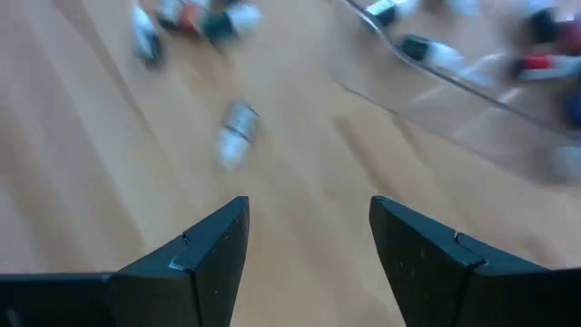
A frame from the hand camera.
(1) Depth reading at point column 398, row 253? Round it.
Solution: roughly 8 cm
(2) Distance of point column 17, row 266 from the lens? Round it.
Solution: roughly 22 cm
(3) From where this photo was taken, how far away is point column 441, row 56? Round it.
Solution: roughly 25 cm
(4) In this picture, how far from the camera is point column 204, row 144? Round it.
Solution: roughly 24 cm
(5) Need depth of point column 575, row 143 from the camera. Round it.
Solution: roughly 24 cm
